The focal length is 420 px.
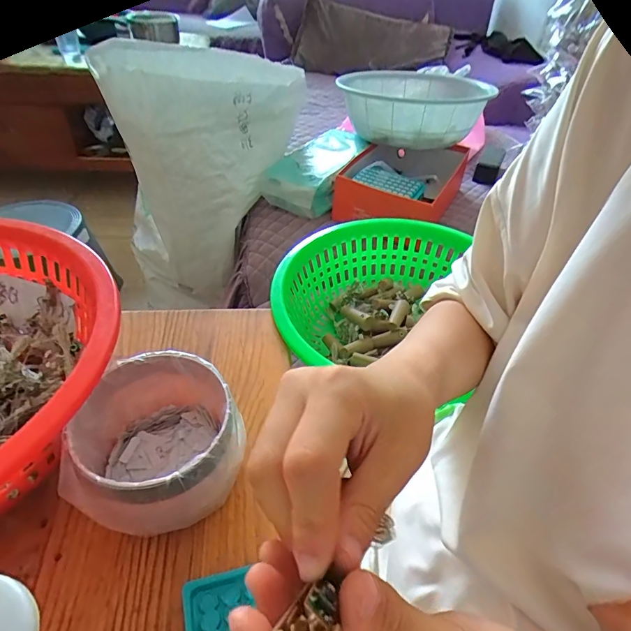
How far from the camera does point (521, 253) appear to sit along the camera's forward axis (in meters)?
0.28

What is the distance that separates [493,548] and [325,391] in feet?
0.60

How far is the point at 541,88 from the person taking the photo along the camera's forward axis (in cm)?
86.1

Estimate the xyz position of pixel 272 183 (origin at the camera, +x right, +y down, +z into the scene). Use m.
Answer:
(-0.083, -0.257, 0.821)

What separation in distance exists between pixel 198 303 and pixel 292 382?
0.91 metres

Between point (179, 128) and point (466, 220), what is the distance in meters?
0.58

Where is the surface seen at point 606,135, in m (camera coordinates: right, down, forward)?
(0.152, -0.094, 0.221)

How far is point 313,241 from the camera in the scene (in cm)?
61.0

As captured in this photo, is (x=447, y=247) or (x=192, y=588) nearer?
(x=192, y=588)

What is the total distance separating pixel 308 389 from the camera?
168 mm

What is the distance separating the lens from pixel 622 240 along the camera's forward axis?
204mm

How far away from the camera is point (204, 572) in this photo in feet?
1.03

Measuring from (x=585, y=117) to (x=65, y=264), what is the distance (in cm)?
42.6

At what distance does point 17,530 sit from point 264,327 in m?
0.28

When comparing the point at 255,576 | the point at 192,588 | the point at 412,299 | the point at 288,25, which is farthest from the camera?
the point at 288,25

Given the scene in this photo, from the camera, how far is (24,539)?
0.32m

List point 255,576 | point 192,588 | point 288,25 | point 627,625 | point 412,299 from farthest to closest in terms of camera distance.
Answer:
point 288,25 > point 412,299 > point 192,588 > point 627,625 > point 255,576

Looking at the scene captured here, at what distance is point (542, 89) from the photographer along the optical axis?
86.2 cm

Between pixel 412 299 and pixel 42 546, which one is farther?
pixel 412 299

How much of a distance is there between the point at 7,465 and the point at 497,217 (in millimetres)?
352

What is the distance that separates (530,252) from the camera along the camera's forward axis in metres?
0.27

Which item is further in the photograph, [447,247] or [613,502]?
[447,247]

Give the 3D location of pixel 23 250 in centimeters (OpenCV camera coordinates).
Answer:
(-29.0, -6.5, 42.0)
